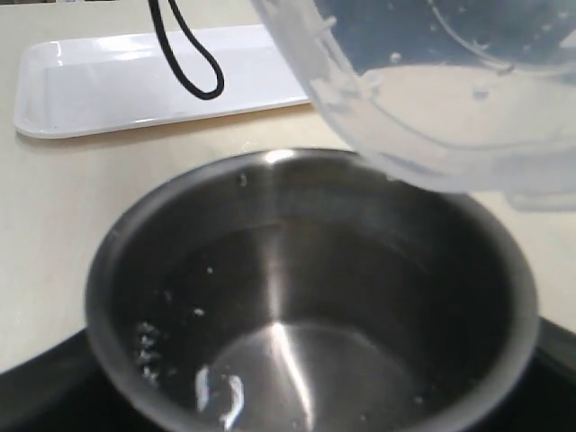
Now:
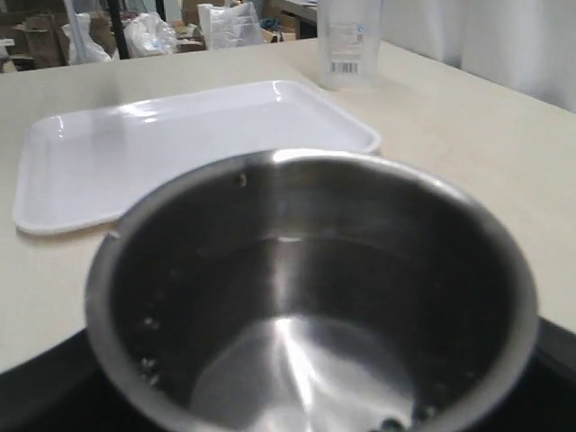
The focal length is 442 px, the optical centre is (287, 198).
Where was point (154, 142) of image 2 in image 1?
[153, 71]
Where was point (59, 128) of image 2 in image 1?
[58, 54]
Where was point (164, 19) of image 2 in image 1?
out of view
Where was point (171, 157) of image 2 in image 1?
[171, 85]
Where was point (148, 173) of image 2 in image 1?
[148, 97]
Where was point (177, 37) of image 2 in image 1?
out of view
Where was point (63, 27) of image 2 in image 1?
out of view
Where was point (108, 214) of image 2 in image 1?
[109, 125]
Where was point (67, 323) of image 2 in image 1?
[70, 213]
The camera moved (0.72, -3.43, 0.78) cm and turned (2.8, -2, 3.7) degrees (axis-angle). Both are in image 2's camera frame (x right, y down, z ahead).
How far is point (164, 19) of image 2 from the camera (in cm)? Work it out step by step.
Same point in image 1: out of view, so can't triangulate
Depth ~ 310.5 cm
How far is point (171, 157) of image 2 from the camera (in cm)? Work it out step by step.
Same point in image 1: (171, 85)
Lens distortion: small
With the camera's turn undone = (171, 85) rotated by (-2.8, 2, -3.7) degrees = (182, 116)
Shift in y = 116 - 157 = -41 px
Pixels from centre = 116 - 198 = -82 px
Depth = (focal length * move down - pixels from centre * move ahead) / shift = (442 * (-3.43) - (-82) * 0.78) / (-41) = (-1516.06 - (-63.96)) / (-41) = -1452.1 / (-41) = 35.4 cm
